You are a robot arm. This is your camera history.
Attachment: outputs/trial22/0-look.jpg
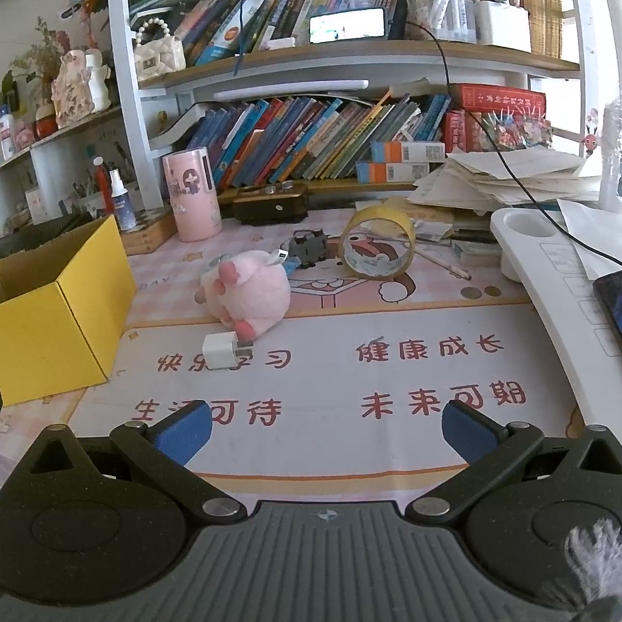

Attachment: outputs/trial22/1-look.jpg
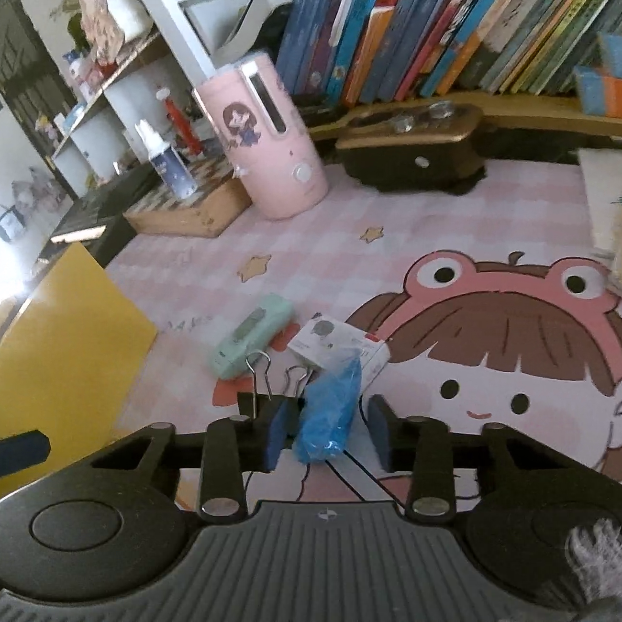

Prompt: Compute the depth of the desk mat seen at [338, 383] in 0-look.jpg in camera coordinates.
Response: 0.294 m

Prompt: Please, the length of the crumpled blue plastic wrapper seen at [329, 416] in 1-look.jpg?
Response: 0.049 m

